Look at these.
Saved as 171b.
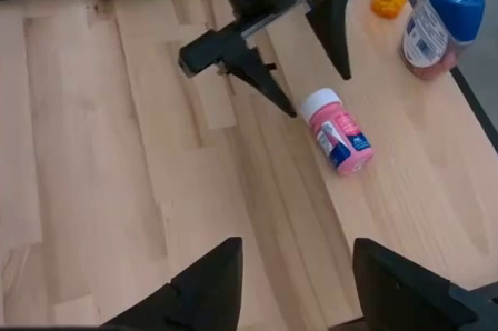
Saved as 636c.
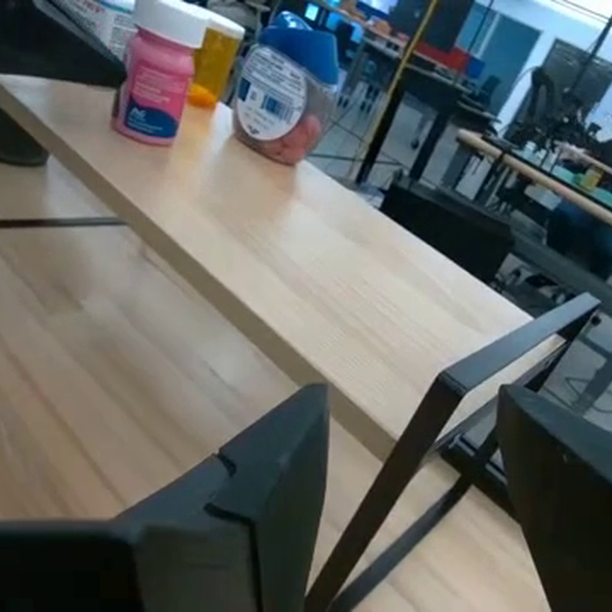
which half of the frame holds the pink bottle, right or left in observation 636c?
left
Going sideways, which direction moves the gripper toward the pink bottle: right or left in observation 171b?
right
